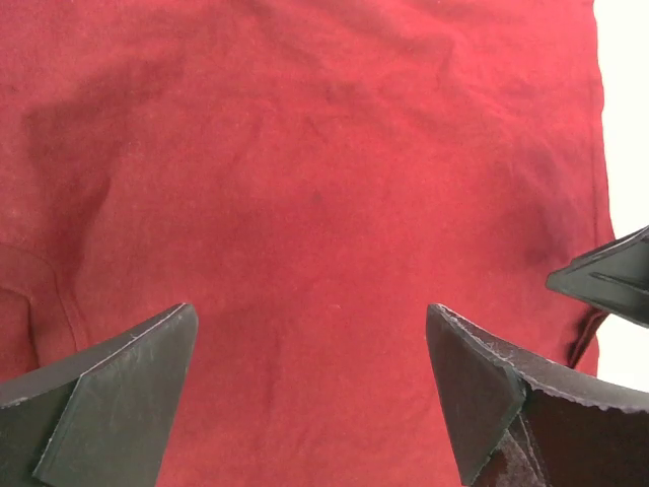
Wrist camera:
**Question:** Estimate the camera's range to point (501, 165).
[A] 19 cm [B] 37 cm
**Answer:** [B]

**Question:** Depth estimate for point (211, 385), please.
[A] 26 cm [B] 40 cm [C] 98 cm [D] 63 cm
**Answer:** [A]

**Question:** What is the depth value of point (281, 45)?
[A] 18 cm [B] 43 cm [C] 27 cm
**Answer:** [C]

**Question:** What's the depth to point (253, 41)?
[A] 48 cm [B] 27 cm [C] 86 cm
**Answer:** [B]

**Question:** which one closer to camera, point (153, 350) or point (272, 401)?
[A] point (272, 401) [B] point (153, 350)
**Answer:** [B]

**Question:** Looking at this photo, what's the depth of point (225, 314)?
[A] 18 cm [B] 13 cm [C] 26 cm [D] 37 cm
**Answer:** [C]

